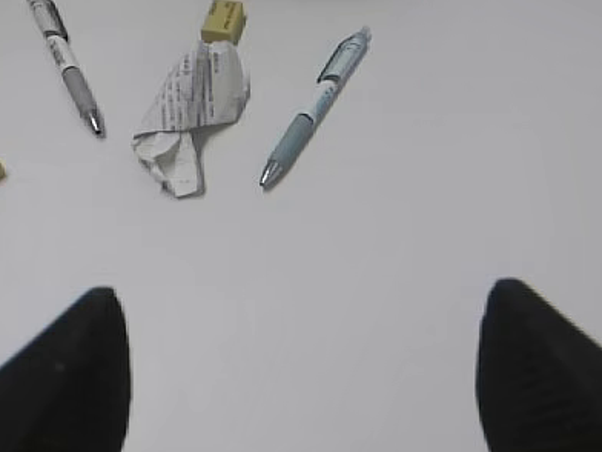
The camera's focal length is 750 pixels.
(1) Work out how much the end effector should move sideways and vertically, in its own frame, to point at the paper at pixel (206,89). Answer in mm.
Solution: 53 mm to the left, then 56 mm down
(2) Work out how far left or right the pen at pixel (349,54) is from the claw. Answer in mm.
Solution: 32 mm to the right
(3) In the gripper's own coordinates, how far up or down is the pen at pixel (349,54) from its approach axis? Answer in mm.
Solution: 49 mm down
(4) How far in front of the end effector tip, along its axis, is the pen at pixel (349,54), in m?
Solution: 0.365 m
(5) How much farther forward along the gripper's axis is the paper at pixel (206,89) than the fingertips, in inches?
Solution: 12.4 in
